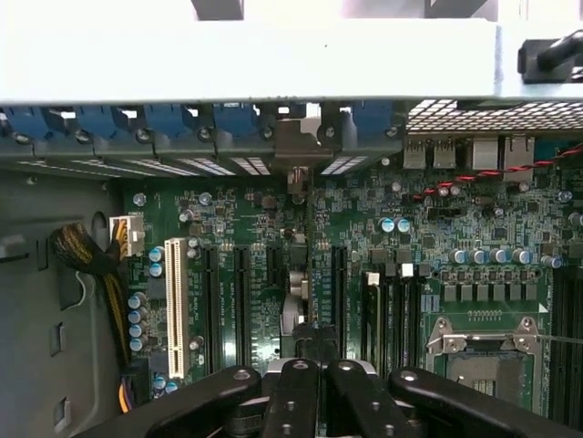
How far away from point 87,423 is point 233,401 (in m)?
0.16

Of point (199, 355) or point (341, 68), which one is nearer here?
point (341, 68)

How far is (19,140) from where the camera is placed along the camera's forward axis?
117 millimetres

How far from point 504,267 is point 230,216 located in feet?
0.58

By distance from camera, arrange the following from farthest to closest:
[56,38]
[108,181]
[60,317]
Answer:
[108,181] → [60,317] → [56,38]

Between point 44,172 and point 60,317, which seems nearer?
point 44,172

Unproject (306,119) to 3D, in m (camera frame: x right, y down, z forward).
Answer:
(0.005, -0.034, 0.117)

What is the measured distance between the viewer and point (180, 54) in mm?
75

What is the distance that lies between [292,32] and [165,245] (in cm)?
16.6

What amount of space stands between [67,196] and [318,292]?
0.15 meters

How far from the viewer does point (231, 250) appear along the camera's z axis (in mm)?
227

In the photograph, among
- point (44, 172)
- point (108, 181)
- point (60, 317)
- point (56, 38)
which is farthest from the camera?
point (108, 181)

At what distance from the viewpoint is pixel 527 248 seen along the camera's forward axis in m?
0.23

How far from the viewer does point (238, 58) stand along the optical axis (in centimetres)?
7.5

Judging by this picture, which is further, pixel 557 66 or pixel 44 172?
pixel 44 172

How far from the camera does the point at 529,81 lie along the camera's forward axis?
0.253ft

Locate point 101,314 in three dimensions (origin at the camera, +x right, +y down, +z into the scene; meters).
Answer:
(-0.112, 0.054, 0.211)

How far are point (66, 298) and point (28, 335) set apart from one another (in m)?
0.03

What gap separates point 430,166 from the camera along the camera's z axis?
0.21 m

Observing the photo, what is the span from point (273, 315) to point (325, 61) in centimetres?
18.0

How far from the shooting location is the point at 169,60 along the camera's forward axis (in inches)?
2.96

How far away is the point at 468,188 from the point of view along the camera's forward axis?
0.23 m

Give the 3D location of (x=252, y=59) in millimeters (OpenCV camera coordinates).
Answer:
(-8, -35, 75)
